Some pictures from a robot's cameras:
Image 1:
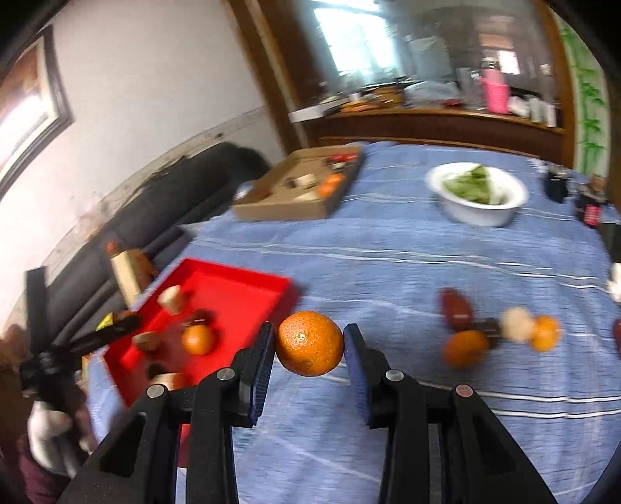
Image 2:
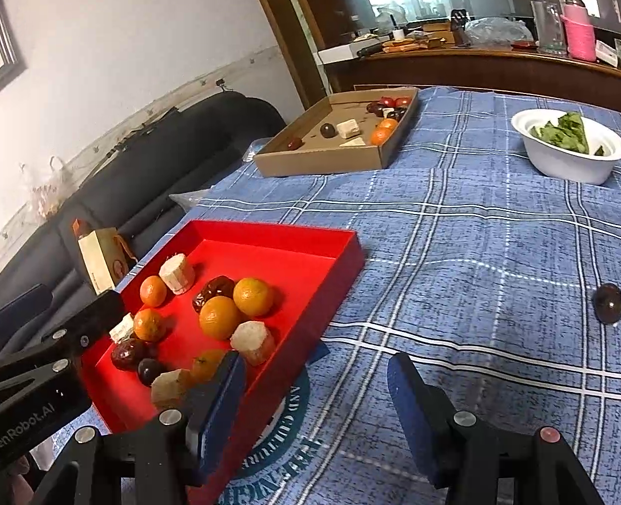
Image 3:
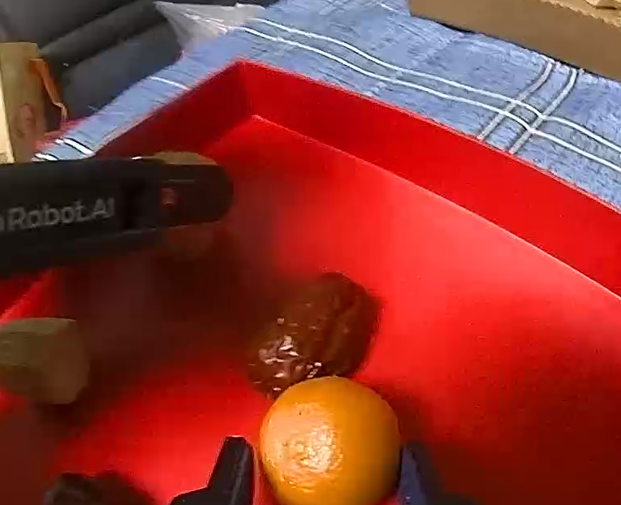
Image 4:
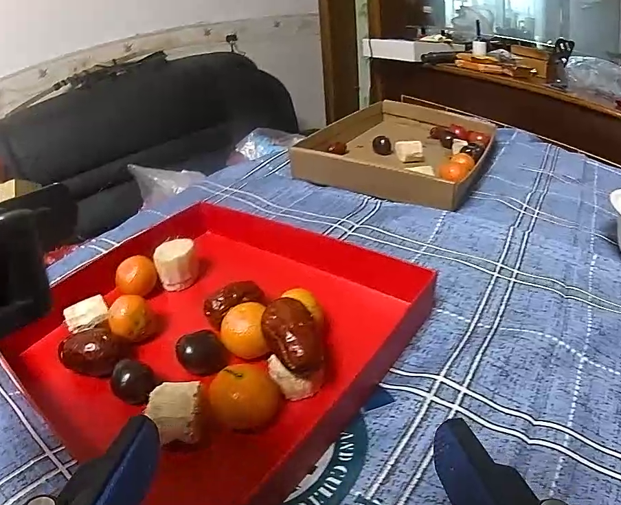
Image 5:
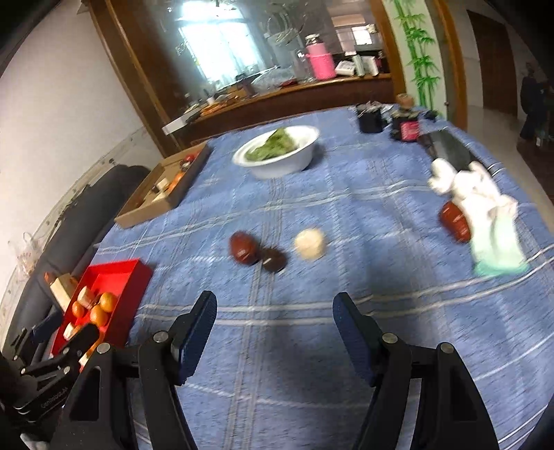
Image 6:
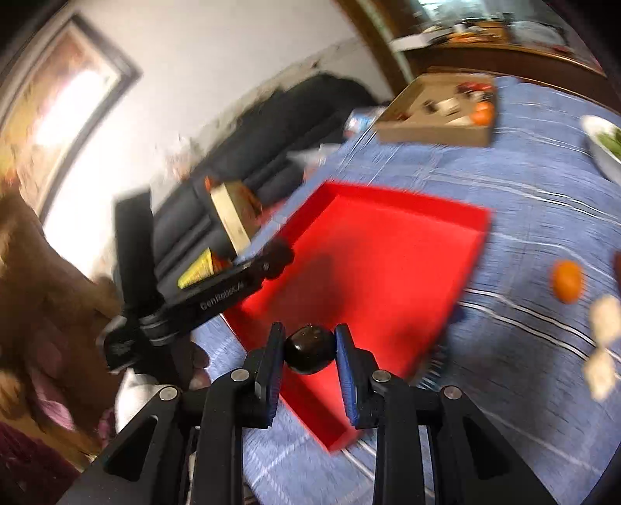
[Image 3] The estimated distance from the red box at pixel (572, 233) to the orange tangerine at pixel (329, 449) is 0.109 m.
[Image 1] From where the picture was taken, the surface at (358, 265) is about 0.283 m away.
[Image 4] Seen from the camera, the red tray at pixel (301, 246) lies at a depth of 0.341 m.
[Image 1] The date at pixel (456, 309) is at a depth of 0.174 m.
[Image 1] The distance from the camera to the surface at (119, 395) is 0.194 m.
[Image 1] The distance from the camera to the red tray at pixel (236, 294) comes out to 0.311 m.
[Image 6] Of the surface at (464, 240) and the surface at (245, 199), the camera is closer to the surface at (464, 240).
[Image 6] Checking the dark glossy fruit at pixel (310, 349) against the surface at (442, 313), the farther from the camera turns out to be the surface at (442, 313).
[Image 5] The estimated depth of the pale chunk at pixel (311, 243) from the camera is 0.205 m.
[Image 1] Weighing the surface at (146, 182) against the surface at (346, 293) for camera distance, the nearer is the surface at (346, 293).
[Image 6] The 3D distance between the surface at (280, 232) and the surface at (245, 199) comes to 0.770 m.
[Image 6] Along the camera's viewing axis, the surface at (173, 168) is 1.066 m out.
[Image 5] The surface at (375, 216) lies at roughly 0.221 m from the camera.
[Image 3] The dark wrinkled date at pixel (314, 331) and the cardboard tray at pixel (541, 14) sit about 0.238 m from each other.
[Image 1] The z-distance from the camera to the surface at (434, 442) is 0.120 m.
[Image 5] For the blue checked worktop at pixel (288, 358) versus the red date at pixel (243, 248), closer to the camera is the blue checked worktop.
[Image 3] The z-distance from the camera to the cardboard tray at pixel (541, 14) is 0.247 m.
